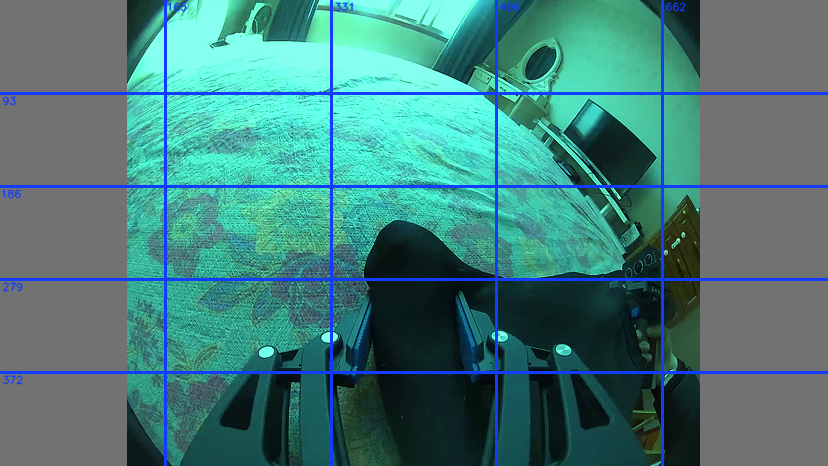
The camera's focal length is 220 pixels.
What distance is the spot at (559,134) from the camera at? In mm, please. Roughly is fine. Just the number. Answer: 1588
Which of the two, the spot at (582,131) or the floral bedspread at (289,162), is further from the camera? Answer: spot at (582,131)
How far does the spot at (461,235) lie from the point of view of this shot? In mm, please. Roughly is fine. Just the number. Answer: 195
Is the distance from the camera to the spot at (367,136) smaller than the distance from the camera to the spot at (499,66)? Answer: Yes
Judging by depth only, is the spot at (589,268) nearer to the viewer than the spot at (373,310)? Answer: No
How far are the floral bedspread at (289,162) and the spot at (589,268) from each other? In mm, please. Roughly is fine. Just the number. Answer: 467
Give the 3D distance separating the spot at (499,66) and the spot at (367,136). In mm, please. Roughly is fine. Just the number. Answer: 3184
